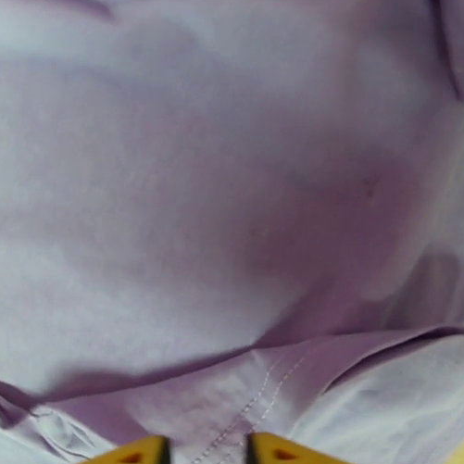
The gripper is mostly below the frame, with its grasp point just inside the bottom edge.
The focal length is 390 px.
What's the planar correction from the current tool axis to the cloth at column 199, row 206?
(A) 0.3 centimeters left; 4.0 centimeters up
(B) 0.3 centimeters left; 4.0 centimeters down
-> A
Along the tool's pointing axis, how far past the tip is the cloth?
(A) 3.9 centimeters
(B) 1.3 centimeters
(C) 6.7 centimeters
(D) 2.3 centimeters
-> C
